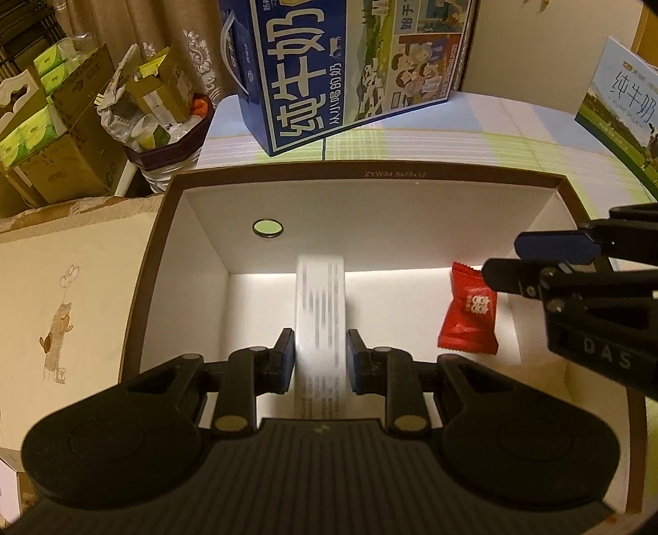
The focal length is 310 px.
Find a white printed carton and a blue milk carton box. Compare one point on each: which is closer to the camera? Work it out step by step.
White printed carton: at (321, 312), depth ~ 12.4 cm
Blue milk carton box: at (329, 69), depth ~ 25.5 cm
Comparison: 12.4 < 25.5
Closer to the camera: white printed carton
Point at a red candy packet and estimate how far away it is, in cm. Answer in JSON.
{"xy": [469, 317], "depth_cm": 20.2}
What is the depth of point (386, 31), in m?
0.24
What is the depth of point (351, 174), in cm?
15.4
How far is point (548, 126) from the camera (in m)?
0.36
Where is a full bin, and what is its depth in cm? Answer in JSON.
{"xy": [164, 136], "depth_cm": 70.0}
